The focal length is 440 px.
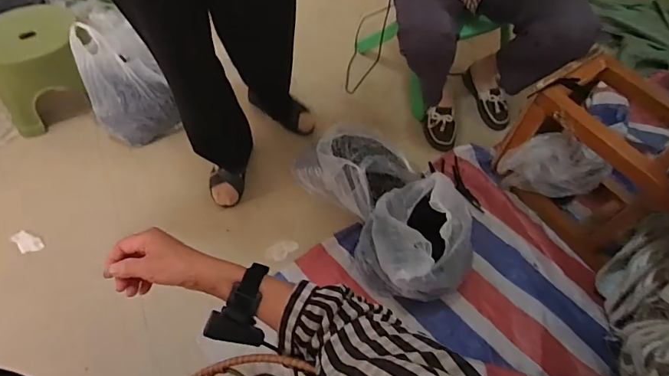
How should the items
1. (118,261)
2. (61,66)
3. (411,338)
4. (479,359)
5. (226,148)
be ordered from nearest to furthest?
(411,338), (118,261), (479,359), (226,148), (61,66)

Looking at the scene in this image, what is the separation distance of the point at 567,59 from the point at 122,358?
3.788 ft

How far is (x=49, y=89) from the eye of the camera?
120.2 centimetres

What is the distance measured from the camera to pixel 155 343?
98.3 cm

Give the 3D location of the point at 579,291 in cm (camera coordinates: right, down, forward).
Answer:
(52.8, 22.2, 97.5)

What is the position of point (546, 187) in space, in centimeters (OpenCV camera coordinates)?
(50.0, -0.2, 105.7)

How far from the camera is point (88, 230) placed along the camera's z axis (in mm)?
1079

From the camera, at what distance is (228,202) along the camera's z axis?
1113mm

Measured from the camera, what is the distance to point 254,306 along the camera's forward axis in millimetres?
514

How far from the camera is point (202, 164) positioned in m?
1.162

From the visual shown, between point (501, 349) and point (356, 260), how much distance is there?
1.160 ft

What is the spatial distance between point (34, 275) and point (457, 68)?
4.273 ft

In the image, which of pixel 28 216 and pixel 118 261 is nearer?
pixel 118 261

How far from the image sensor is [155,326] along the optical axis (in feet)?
3.238

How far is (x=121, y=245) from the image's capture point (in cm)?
52.5

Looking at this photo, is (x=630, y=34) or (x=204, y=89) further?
(x=630, y=34)

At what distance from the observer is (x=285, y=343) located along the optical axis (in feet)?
1.694

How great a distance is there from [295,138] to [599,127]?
2.205 feet

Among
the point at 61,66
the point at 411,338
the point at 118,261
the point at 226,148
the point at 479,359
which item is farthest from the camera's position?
the point at 61,66

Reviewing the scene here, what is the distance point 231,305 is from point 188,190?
680 mm

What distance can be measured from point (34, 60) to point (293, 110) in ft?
2.300

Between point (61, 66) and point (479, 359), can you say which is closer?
point (479, 359)

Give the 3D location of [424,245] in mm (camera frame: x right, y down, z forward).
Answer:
(187, 119, 933)
